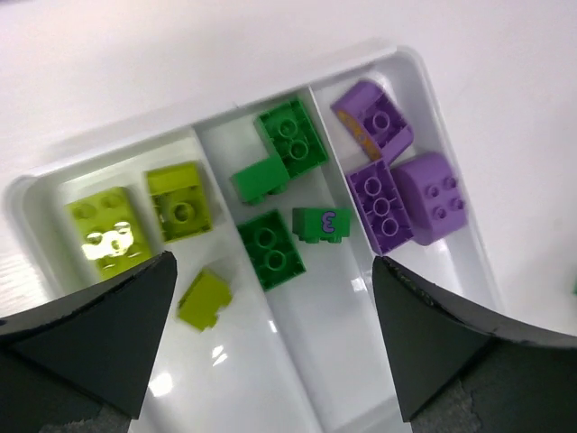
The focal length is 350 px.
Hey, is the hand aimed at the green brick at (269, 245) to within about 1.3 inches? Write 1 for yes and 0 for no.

0

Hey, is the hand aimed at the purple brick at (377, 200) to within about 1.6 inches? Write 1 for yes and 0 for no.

0

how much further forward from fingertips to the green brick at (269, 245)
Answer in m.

0.054

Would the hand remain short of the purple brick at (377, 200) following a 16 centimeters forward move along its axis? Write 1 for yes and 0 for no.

0

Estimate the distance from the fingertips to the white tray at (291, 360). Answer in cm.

14.3

